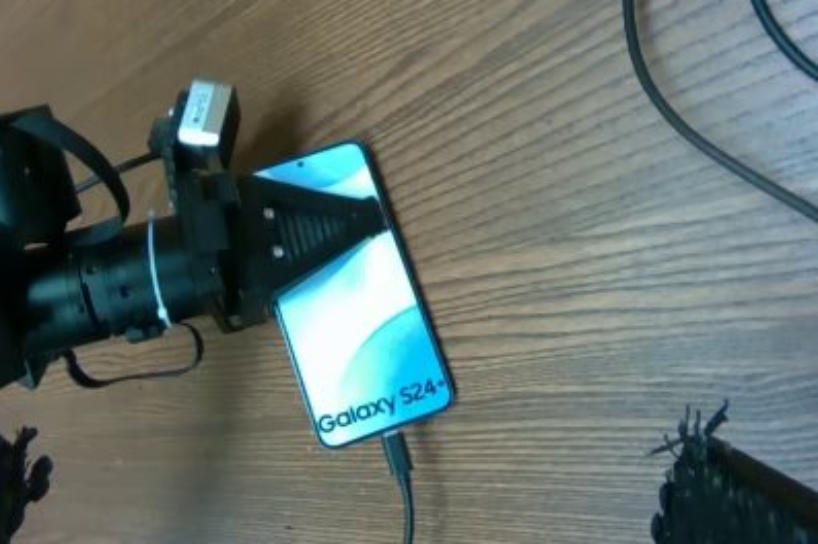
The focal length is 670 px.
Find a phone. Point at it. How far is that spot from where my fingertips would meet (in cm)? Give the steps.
Where the fingertips would meet: at (348, 466), depth ≈ 9.5 cm
Phone: at (353, 318), depth ≈ 37.5 cm
Forward = object depth − fingertip depth = 37.5 − 9.5 = 28.0 cm
Right of the fingertips ≈ 0.2 cm
Down from the fingertips ≈ 1.9 cm
Distance = √(forward² + right² + down²) = √(28.0² + 0.2² + 1.9²) = 28.1 cm
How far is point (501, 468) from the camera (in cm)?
34.6
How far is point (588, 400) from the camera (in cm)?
31.8
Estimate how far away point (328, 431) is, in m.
0.375
